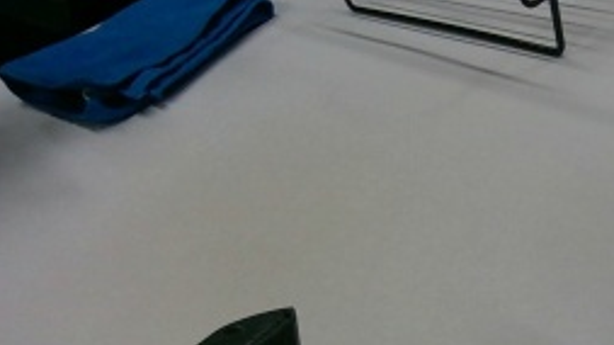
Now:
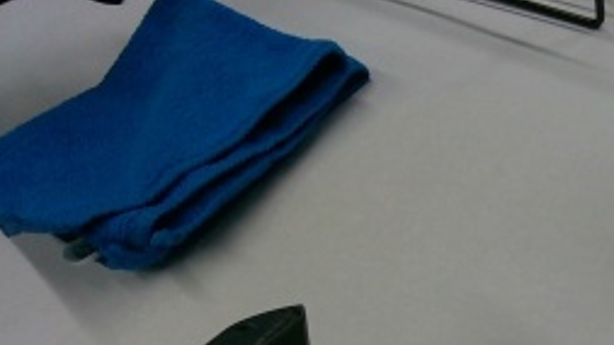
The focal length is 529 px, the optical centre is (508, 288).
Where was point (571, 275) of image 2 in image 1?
[534, 275]
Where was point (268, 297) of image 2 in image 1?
[258, 309]
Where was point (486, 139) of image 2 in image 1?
[458, 159]
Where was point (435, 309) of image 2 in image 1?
[411, 311]
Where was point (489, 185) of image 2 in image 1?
[460, 200]
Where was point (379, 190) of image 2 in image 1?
[361, 209]
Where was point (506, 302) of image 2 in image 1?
[475, 301]
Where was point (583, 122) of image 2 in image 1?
[546, 140]
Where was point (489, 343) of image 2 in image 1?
[459, 339]
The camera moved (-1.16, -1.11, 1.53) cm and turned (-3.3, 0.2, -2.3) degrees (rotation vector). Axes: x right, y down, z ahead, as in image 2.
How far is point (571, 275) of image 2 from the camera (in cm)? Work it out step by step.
Match in image 1: (534, 275)
Lens distortion: small
With the camera's turn undone = (534, 275) rotated by (3.3, -0.2, 2.3) degrees = (533, 245)
Parallax in x = 533 - 571 = -38 px
Pixels from centre = 533 - 508 = 25 px
Depth = (focal length · move right - pixels from centre · move ahead) / parallax = (529 · (-1.16) - 25 · 1.53) / (-38) = (-613.64 - 38.25) / (-38) = -651.89 / (-38) = 17.2 cm
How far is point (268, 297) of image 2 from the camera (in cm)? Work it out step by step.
Match in image 1: (258, 309)
Lens distortion: small
With the camera's turn undone = (258, 309) rotated by (3.3, -0.2, 2.3) degrees = (256, 268)
Parallax in y = 268 - 297 = -29 px
Pixels from centre = 268 - 288 = -20 px
Depth = (focal length · move down - pixels from centre · move ahead) / parallax = (529 · (-1.11) - (-20) · 1.53) / (-29) = (-587.19 - (-30.6)) / (-29) = -556.59 / (-29) = 19.2 cm
